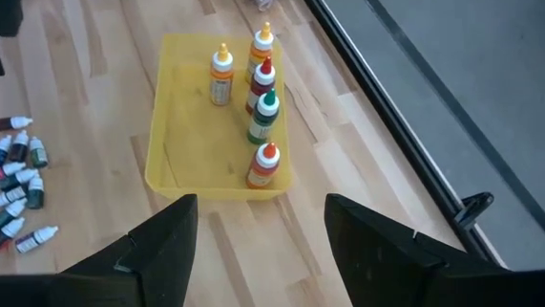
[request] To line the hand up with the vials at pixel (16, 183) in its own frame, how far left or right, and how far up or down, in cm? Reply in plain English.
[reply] The sideways and vertical offset from the gripper's axis to the vials at pixel (16, 183) is 31.2 cm to the left and 12.4 cm down.
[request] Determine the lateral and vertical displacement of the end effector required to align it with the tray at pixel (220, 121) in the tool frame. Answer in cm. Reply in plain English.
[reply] In gripper coordinates, pointing the fingers straight at the tray at pixel (220, 121) calls for a shift of 3.9 cm to the left and 6.7 cm down.
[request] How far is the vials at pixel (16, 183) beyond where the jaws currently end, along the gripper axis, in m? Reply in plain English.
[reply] For the fingertips to be even with the vials at pixel (16, 183), the arm must advance 0.281 m.
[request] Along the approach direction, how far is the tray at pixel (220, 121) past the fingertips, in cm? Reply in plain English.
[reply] Depth-wise, along the approach, the tray at pixel (220, 121) lies in front of the fingers by 39.1 cm.
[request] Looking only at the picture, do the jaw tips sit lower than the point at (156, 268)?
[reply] No.
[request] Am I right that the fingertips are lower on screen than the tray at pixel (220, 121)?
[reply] Yes.
